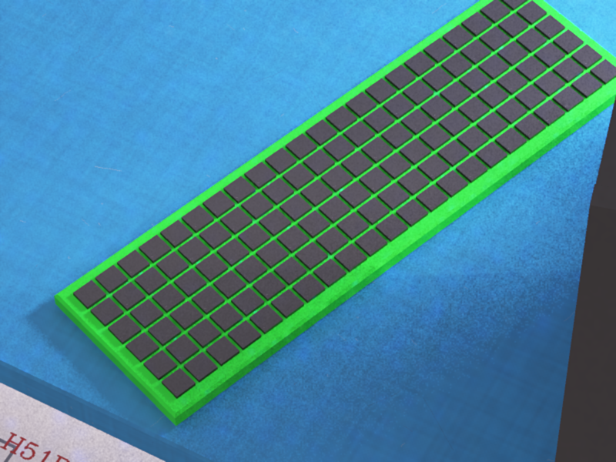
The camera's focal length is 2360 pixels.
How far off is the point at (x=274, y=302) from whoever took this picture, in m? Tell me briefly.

Depth: 1.59 meters.

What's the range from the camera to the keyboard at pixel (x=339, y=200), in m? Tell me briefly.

Maybe 1.64 meters.

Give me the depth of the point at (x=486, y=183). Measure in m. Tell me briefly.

The depth is 1.65 meters.

